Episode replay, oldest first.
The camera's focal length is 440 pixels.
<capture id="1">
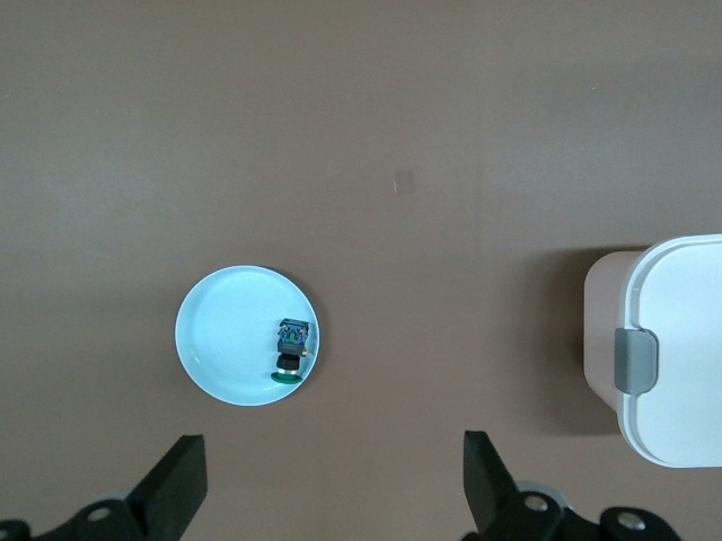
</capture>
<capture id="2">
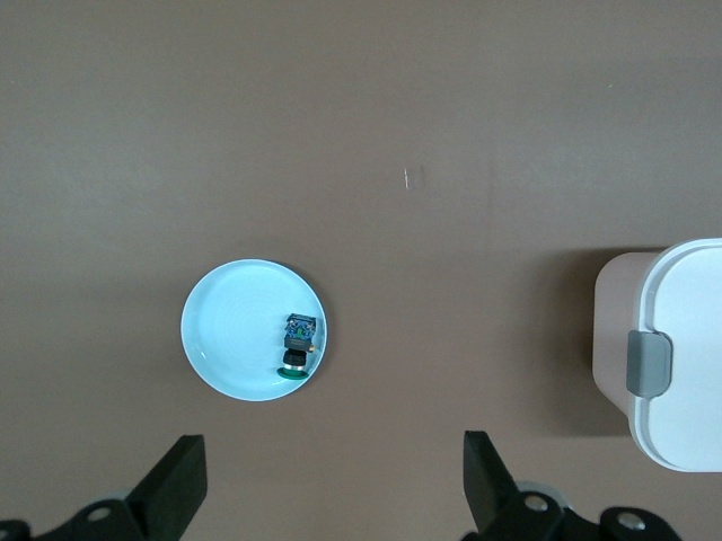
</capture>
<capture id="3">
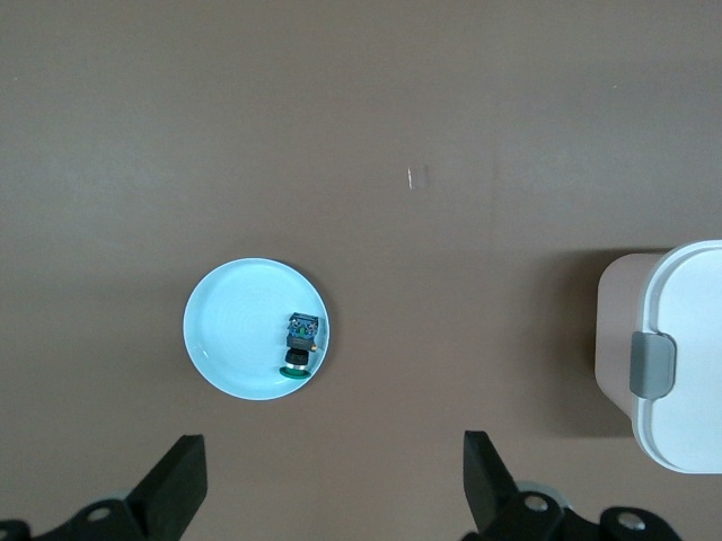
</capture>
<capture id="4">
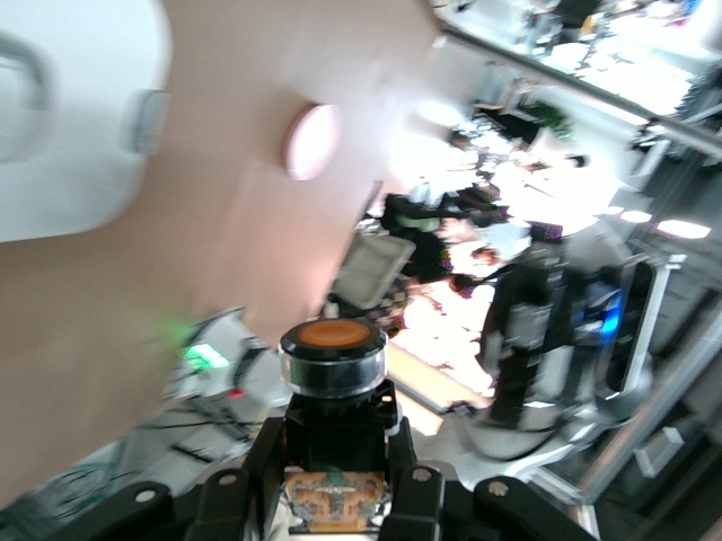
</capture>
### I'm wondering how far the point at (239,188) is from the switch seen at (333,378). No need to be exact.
Roughly 81 centimetres in a straight line.

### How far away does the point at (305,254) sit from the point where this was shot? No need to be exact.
The depth is 135 centimetres.

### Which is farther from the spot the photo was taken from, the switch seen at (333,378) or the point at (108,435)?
It's the point at (108,435).

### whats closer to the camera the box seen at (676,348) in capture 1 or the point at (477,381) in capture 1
The box seen at (676,348) in capture 1, it seems.

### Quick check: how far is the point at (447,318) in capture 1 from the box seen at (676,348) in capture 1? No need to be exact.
~25 centimetres

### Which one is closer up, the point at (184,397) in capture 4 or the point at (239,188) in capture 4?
The point at (239,188) in capture 4, I think.

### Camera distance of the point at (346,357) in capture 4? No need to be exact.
14 centimetres, roughly.

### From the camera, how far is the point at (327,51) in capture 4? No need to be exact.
I'd estimate 90 centimetres.

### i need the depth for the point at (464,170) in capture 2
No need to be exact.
It's roughly 54 centimetres from the lens.

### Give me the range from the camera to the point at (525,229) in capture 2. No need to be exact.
It's 55 centimetres away.

